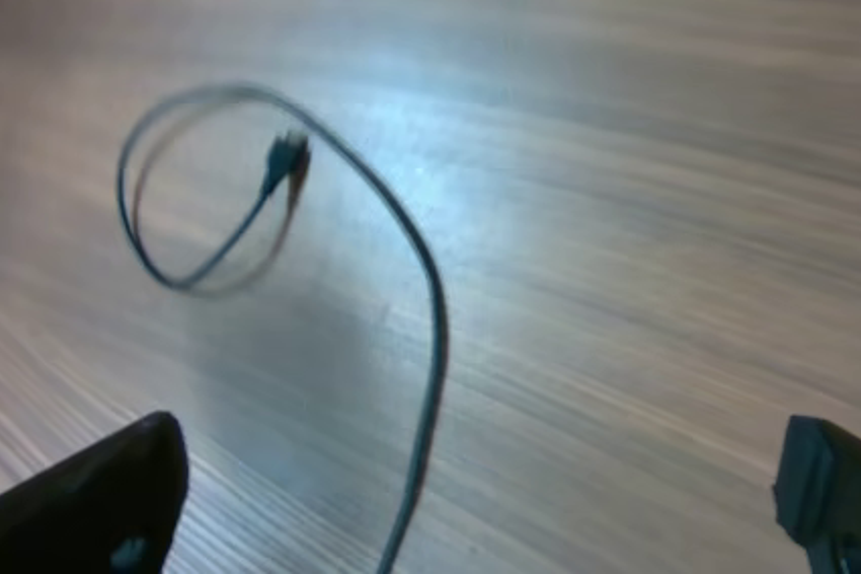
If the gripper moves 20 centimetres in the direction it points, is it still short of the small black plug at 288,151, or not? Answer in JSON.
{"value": true}
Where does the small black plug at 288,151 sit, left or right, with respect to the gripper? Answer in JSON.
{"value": "left"}
